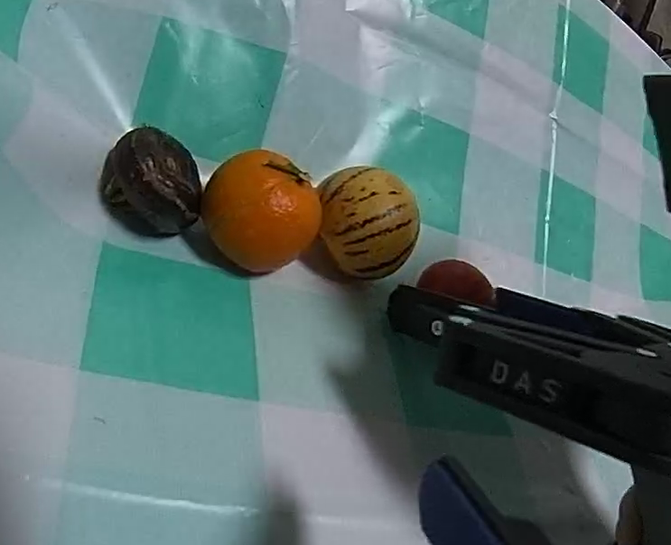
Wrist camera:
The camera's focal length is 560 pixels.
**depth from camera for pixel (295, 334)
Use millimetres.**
198 millimetres.

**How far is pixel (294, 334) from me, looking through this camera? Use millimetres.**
198 millimetres.

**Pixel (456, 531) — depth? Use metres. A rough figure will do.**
0.10 metres.

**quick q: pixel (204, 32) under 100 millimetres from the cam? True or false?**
False.

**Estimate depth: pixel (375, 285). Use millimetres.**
242 millimetres.

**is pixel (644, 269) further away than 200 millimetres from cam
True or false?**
True.

